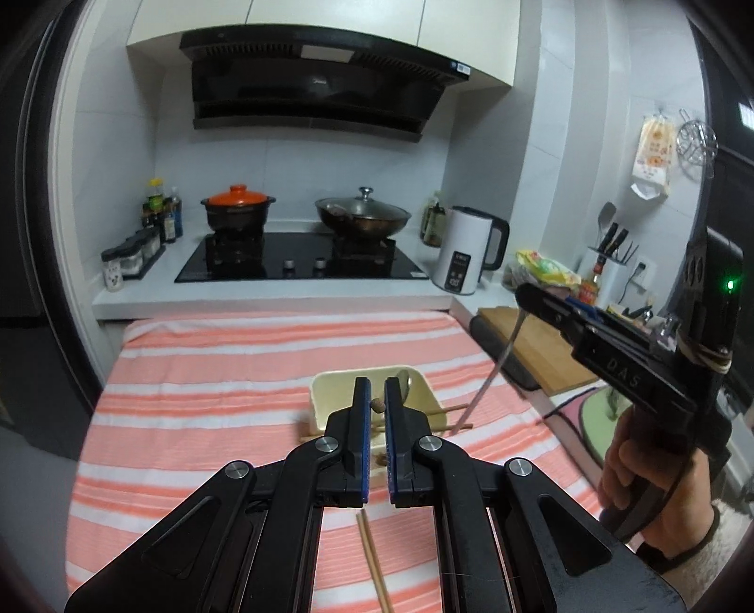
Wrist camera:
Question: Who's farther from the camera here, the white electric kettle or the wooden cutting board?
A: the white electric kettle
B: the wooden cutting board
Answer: A

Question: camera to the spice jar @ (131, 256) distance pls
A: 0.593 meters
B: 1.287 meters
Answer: A

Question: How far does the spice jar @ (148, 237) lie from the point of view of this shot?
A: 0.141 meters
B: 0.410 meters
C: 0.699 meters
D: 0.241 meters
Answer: C

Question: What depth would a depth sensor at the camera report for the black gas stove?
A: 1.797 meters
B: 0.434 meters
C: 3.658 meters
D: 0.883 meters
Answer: D

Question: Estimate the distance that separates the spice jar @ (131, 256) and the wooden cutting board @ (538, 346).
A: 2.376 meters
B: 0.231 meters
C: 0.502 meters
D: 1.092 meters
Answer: D

